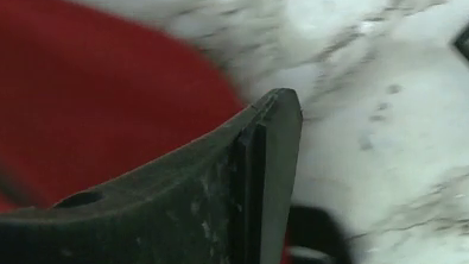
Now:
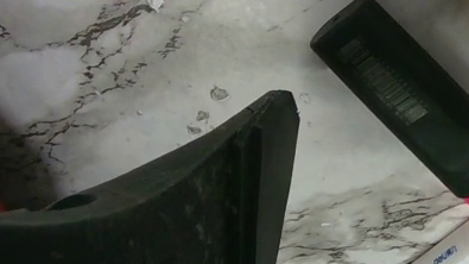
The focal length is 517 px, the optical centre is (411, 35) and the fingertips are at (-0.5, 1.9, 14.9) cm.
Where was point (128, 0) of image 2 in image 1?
[350, 31]
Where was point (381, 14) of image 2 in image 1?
out of view
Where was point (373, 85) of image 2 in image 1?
out of view
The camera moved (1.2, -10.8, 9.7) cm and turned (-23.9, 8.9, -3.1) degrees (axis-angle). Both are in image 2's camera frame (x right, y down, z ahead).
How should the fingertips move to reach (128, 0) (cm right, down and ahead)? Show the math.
Match in image 1: (350, 31)
Lens distortion: small
Without the rotation = (350, 31) rotated by (23.9, -8.9, 3.1) degrees = (261, -210)
Shift in y = -210 - 0 = -210 px
Pixels from centre = -210 - 35 = -245 px
Depth = (focal length * move down - pixels from centre * move ahead) / shift = (517 * (-10.8) - (-245) * 9.7) / (-210) = (-5583.6 - (-2376.5)) / (-210) = -3207.1 / (-210) = 15.3 cm
Right of the camera = (x - centre x) * depth / focal length = (128 - 411) * 15.3 / 517 = -8.4 cm
Down from the camera = (y - centre y) * depth / focal length = (0 - 35) * 15.3 / 517 = -1.0 cm
Offset = (right, down, depth) - fingertips = (-8.4, -1.0, 15.3) - (-0.5, 1.9, 14.9) = (-7.9, -2.9, 0.4) cm
Between the fingers? no
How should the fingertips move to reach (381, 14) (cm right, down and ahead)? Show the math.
Match in image 1: out of view, so can't triangulate
Depth ~ 14.5 cm
Right of the camera = (x - centre x) * depth / focal length = (381 - 411) * 14.5 / 517 = -0.8 cm
Down from the camera = (y - centre y) * depth / focal length = (14 - 35) * 14.5 / 517 = -0.6 cm
Offset = (right, down, depth) - fingertips = (-0.8, -0.6, 14.5) - (-0.5, 1.9, 14.9) = (-0.3, -2.5, -0.4) cm
Between the fingers? no
